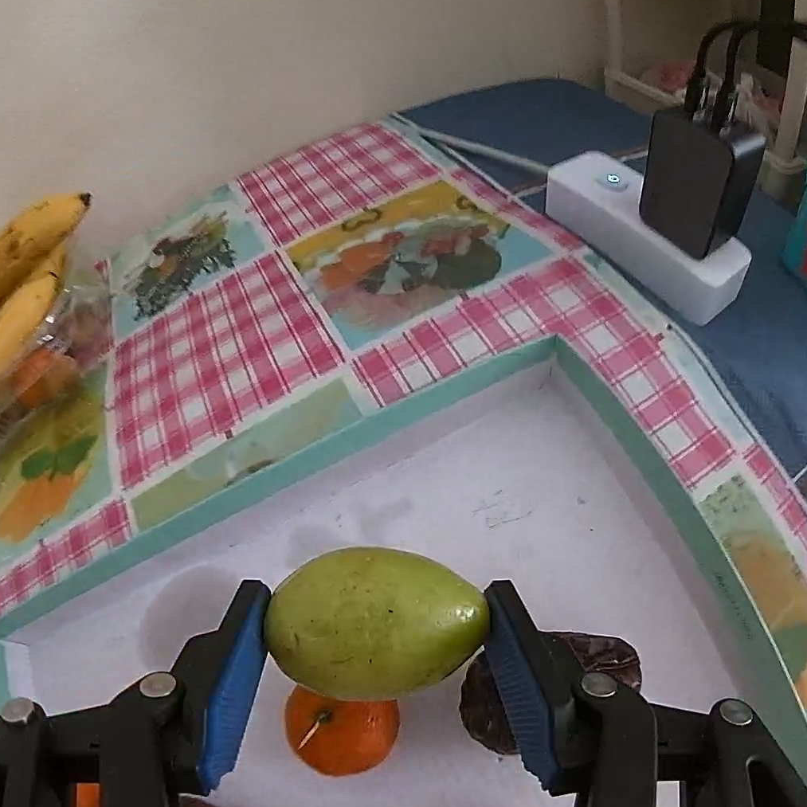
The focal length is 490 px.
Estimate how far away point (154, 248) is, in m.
0.299
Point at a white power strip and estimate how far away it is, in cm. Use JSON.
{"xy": [593, 193], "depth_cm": 19.1}
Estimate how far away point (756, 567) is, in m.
0.131
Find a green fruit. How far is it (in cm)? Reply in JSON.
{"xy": [358, 621], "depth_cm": 9.3}
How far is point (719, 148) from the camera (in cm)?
11.4
